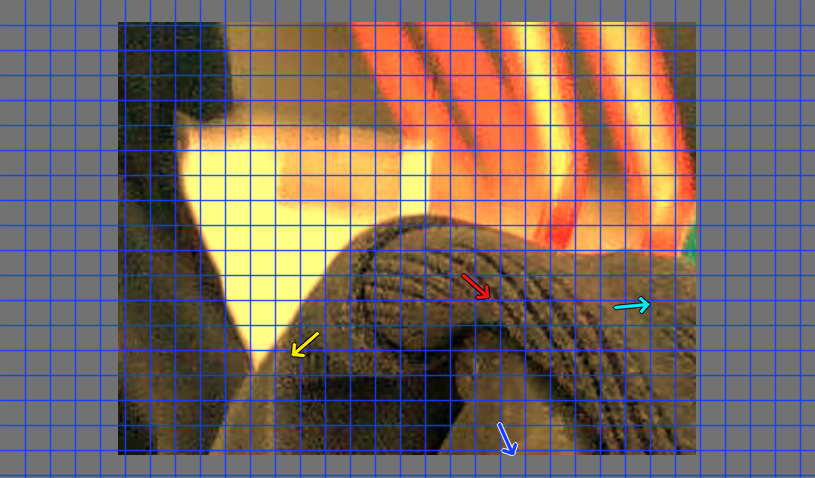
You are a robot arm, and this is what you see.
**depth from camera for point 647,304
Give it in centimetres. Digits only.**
6.7

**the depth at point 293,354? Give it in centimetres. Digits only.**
9.3

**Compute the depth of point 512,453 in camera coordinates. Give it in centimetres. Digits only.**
6.1

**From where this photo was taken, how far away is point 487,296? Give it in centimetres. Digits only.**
7.4

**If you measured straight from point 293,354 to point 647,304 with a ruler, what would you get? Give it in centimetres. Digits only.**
4.2

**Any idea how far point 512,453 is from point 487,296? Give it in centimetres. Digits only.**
1.7

